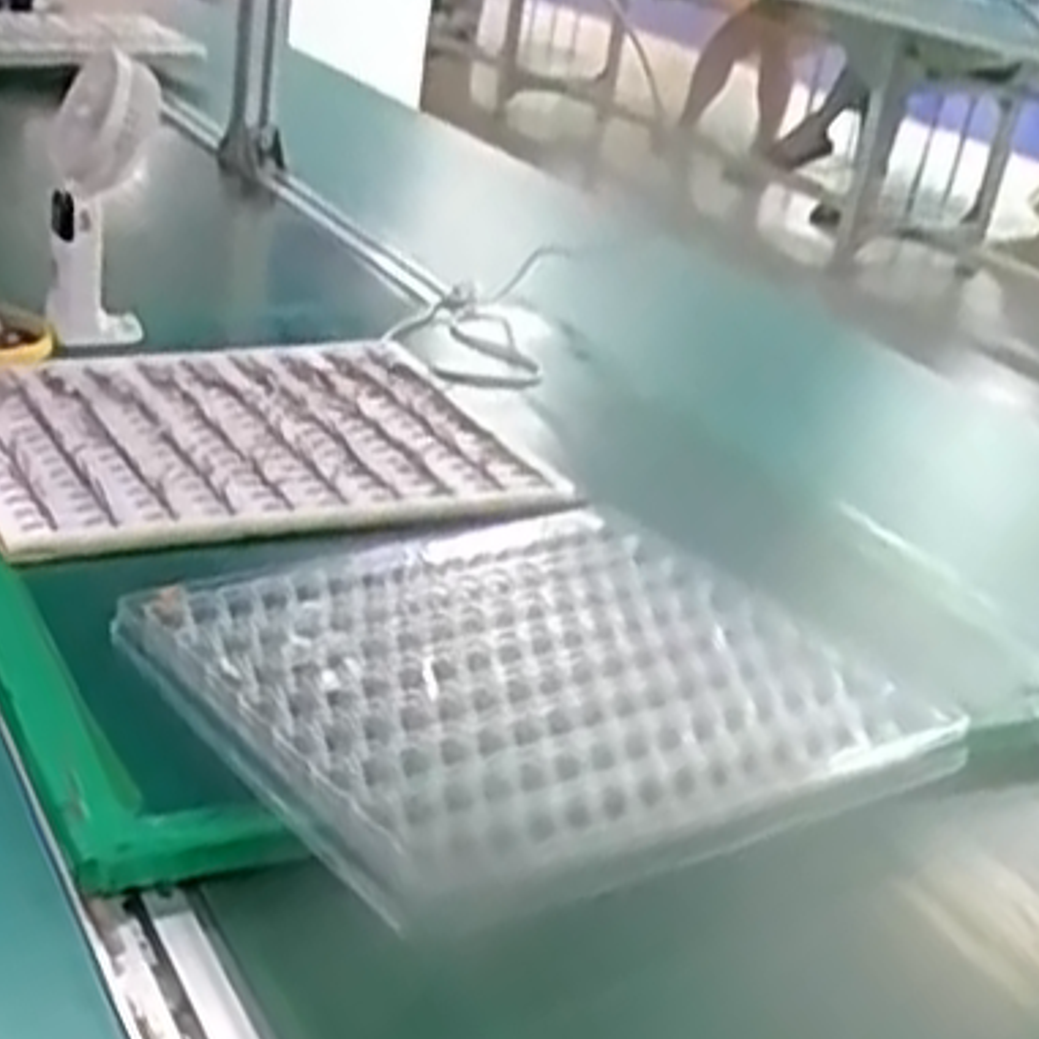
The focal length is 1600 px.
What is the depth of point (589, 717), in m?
0.673
